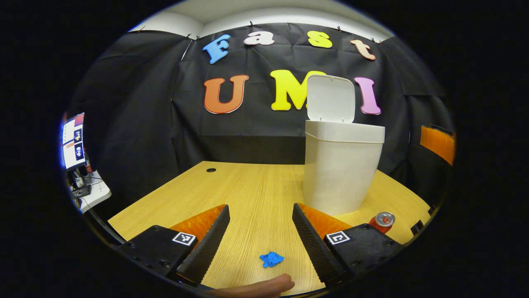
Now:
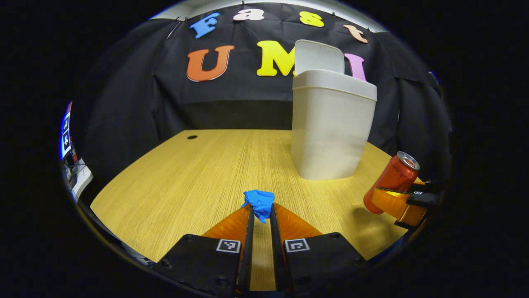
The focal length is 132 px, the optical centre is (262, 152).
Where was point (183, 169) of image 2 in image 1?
[203, 202]
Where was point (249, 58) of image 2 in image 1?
[263, 90]
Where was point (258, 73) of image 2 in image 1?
[273, 107]
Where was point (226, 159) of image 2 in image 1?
[243, 195]
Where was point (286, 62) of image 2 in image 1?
[299, 95]
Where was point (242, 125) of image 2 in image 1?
[259, 159]
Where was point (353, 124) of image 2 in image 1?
[359, 167]
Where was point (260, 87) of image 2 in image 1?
[275, 122]
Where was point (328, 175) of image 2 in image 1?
[336, 212]
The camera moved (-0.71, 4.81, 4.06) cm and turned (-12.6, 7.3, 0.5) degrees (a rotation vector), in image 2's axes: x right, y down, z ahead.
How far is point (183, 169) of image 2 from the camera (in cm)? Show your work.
Match in image 1: (203, 202)
Lens distortion: too large to triangulate
Estimated depth ≈ 33.6 cm
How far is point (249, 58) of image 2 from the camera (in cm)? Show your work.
Match in image 1: (263, 90)
Lens distortion: too large to triangulate
Estimated depth ≈ 53.0 cm
